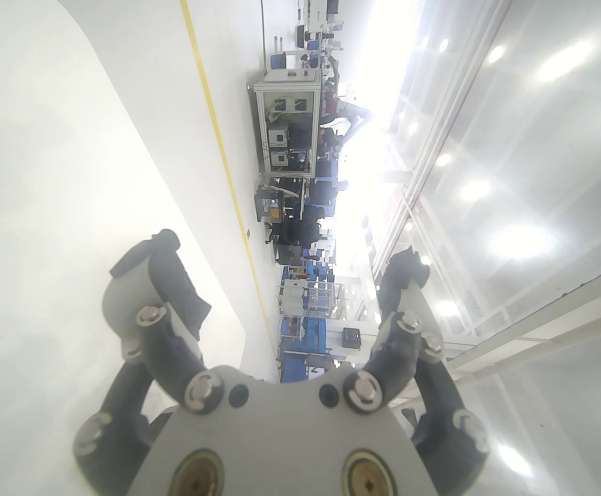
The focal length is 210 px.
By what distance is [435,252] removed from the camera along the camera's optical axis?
512.5 cm

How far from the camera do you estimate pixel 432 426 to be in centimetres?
7.2

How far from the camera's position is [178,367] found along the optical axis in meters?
0.07

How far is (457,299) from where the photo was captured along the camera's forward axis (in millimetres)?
4491

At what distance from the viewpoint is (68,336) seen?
0.24 m

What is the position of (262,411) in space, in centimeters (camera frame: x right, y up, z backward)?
(-0.8, -4.8, -6.1)

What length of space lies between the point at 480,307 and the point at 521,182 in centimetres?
230.9

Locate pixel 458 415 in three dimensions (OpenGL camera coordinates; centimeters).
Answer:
(5.6, -5.6, -6.9)

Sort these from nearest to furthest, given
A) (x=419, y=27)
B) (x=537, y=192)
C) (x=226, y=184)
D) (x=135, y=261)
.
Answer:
(x=135, y=261) → (x=226, y=184) → (x=537, y=192) → (x=419, y=27)

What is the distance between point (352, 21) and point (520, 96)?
442.3 cm

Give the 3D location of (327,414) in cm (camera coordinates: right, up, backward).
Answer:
(1.1, -4.8, -6.0)

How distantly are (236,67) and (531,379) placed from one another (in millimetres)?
6096

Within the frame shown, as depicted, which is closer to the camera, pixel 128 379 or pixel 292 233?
pixel 128 379

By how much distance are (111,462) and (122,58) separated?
4.932 ft

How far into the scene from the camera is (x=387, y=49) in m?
5.60

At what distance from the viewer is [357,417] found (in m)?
0.06

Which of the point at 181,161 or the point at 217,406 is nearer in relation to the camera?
the point at 217,406

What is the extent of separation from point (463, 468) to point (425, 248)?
6.42 metres

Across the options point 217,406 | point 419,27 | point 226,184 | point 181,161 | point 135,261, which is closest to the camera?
point 217,406

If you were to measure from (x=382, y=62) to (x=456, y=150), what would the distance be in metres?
3.26

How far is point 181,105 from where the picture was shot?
1.37 meters

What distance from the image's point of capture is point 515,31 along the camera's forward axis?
3.64 meters

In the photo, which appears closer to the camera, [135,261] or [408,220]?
[135,261]
